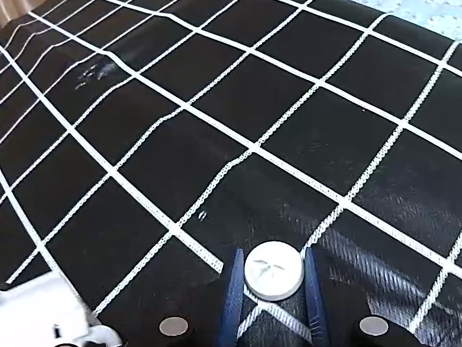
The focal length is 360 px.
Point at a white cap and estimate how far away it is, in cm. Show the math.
Position in the image: (273, 267)
Opposite edges: (273, 241), (273, 301)
Span in pixels = 301 - 241 = 60 px
Actual span ~ 2.1 cm
Depth = focal length * actual span / span in pixels = 360 * 2.1 / 60 = 12.6 cm
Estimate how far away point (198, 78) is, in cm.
19.4
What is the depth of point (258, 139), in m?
0.166
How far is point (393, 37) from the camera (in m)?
0.200
